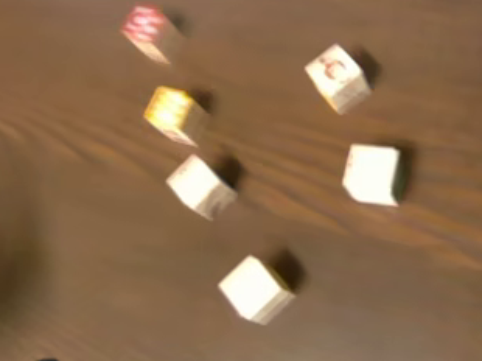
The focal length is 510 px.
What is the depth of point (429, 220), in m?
0.339
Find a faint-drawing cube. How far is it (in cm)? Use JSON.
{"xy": [207, 195], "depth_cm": 37.1}
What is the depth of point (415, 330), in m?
0.321
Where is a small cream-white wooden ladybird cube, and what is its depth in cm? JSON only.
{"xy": [255, 290], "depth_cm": 33.2}
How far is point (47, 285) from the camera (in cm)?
43.1
